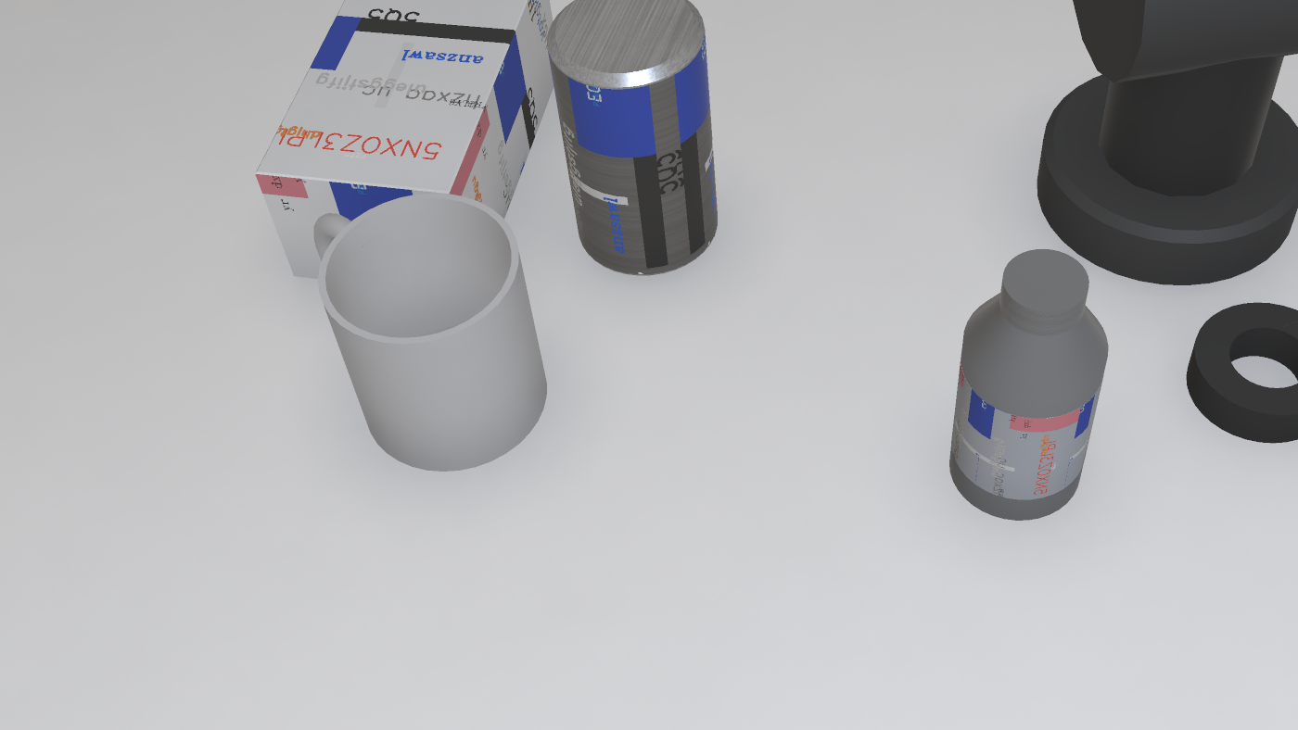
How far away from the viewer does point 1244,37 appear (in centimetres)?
61.6

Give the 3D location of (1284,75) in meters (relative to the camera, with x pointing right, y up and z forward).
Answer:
(0.313, 0.143, 0.789)

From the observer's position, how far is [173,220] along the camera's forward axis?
2.587 feet

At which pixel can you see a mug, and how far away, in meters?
[427,290], 0.705 meters

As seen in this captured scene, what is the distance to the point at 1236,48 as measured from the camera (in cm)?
62.2

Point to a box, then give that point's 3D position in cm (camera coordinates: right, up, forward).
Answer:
[409,112], at (-10.8, 11.4, 72.1)

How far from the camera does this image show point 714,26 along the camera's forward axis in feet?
2.78

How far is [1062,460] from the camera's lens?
2.013 ft

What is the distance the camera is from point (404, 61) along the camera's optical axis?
2.438ft

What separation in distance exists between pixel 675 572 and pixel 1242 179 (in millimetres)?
305

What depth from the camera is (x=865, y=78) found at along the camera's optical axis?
81.3cm

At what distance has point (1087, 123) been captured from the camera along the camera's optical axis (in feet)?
2.39

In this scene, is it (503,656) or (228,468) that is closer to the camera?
(503,656)

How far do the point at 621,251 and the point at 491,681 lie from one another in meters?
0.21

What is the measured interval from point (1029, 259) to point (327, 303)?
10.59 inches

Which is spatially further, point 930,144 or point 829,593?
point 930,144

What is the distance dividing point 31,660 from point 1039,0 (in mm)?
583

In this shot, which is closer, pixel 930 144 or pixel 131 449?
pixel 131 449

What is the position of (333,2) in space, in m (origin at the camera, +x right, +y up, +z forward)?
(-0.175, 0.201, 0.887)
